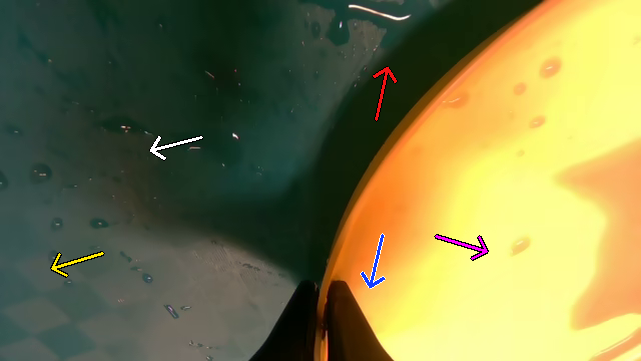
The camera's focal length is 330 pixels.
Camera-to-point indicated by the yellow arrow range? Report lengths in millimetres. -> Around 83 millimetres.
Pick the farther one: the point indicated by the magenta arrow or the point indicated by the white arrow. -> The point indicated by the magenta arrow.
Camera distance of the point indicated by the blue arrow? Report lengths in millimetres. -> Around 101 millimetres.
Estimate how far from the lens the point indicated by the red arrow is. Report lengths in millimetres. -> Around 75 millimetres.
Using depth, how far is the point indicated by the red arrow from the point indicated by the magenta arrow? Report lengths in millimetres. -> Around 68 millimetres.
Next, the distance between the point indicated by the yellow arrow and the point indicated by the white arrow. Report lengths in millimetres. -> Around 43 millimetres.
